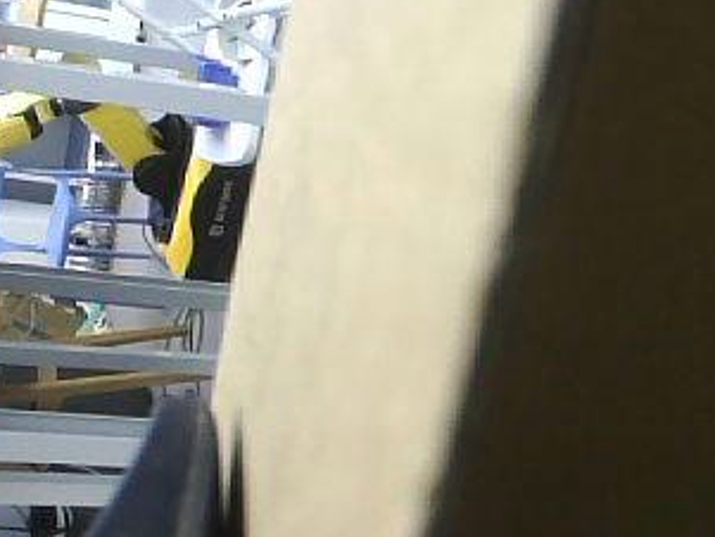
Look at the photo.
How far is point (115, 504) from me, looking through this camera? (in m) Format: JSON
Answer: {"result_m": 0.09}
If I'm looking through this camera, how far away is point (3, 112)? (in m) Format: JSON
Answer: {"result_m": 3.21}
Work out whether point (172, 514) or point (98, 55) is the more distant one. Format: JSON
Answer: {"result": "point (98, 55)"}
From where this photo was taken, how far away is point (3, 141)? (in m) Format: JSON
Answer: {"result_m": 3.14}
